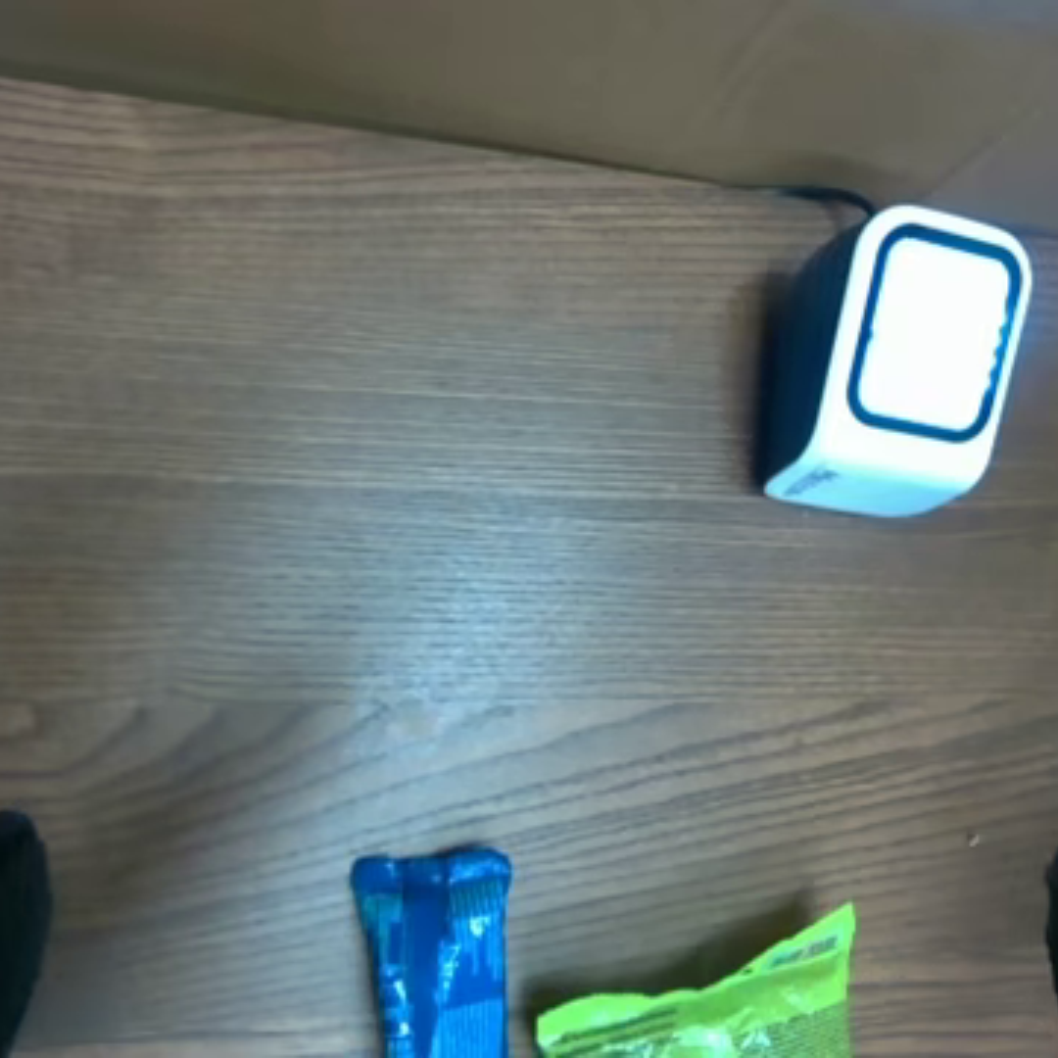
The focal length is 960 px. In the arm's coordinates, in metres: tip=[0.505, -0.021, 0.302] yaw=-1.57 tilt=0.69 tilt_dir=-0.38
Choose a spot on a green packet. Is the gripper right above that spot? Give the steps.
Green packet: pixel (771, 1012)
Going straight down, the gripper lands at: (308, 740)
Error right in the picture ≈ 0.189 m
Error up in the picture ≈ -0.108 m
Picture right, in the arm's axes = (cos(yaw), sin(yaw)) = (cos(-1.57), sin(-1.57)) = (0.001, -1.000)
Picture up, in the arm's axes = (-sin(yaw), cos(yaw)) = (1.000, 0.001)
Move = error right · picture right + error up · picture up = 0.189 · (0.001, -1.000) + (-0.108) · (1.000, 0.001) = (-0.108, -0.189) m
Target = tip + move = (0.505, -0.021) + (-0.108, -0.189) = (0.397, -0.210) m
Distance to move = √((-0.108)² + (-0.189)²) = 0.218 m
Lined up (within 0.02 m)? 0.218 ≥ 0.02, so no
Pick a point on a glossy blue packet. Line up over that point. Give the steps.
Glossy blue packet: pixel (430, 897)
Going straight down, the gripper lands at: (308, 740)
Error right in the picture ≈ 0.047 m
Error up in the picture ≈ -0.058 m
Picture right, in the arm's axes = (cos(yaw), sin(yaw)) = (cos(-1.57), sin(-1.57)) = (0.001, -1.000)
Picture up, in the arm's axes = (-sin(yaw), cos(yaw)) = (1.000, 0.001)
Move = error right · picture right + error up · picture up = 0.047 · (0.001, -1.000) + (-0.058) · (1.000, 0.001) = (-0.058, -0.047) m
Target = tip + move = (0.505, -0.021) + (-0.058, -0.047) = (0.447, -0.068) m
Distance to move = √((-0.058)² + (-0.047)²) = 0.075 m
Lined up already (within 0.02 m)? 0.075 ≥ 0.02, so no
